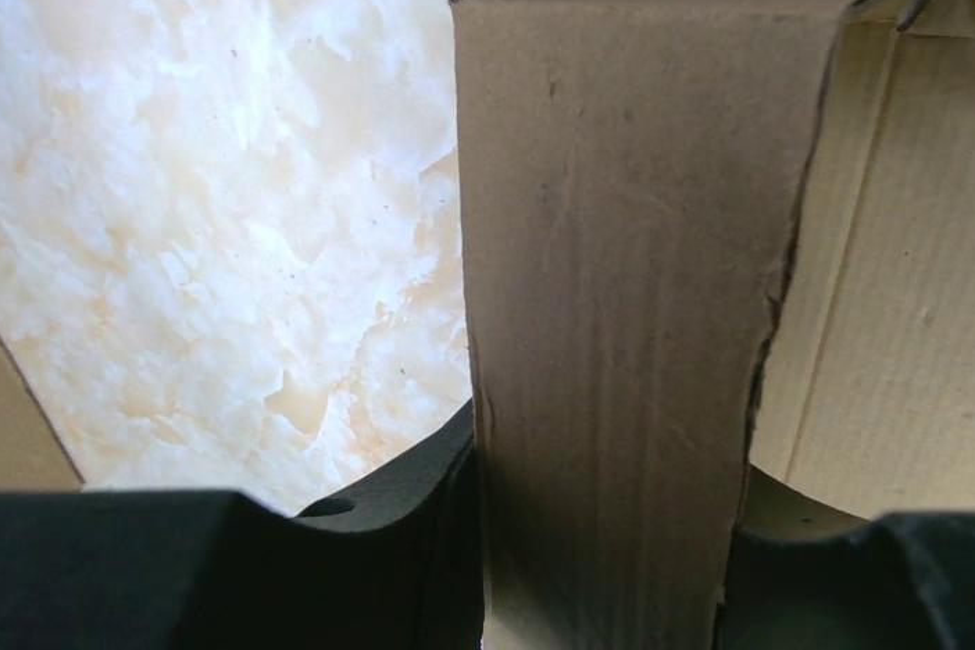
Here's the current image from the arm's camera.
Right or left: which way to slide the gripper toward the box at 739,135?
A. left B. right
B.

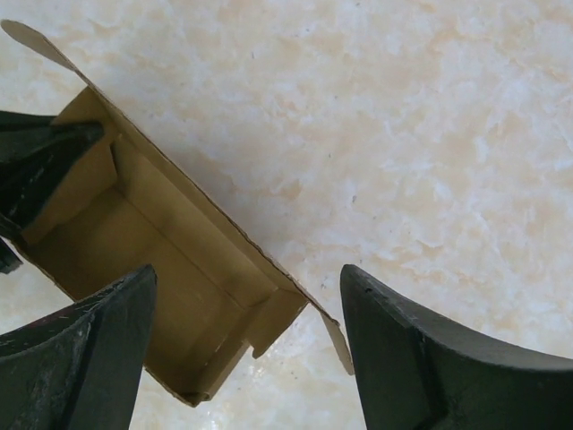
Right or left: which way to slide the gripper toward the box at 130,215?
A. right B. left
B.

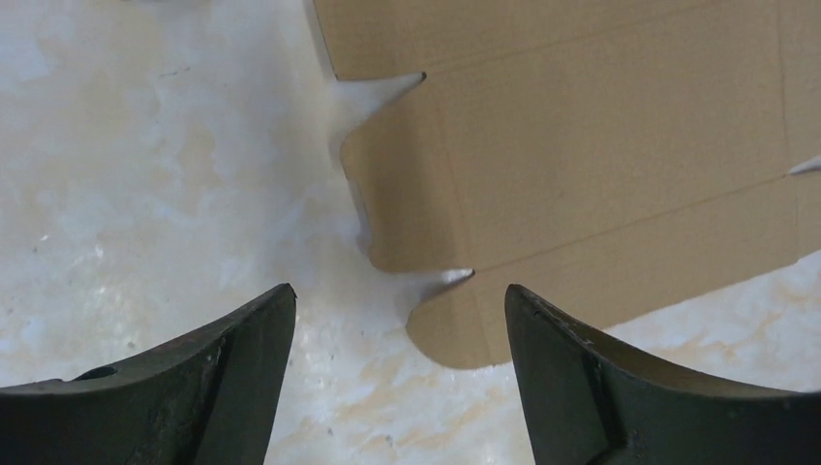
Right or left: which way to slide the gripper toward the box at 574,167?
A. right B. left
A.

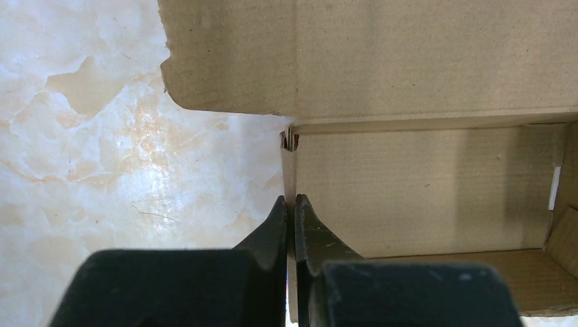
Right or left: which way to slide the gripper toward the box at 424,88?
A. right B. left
A.

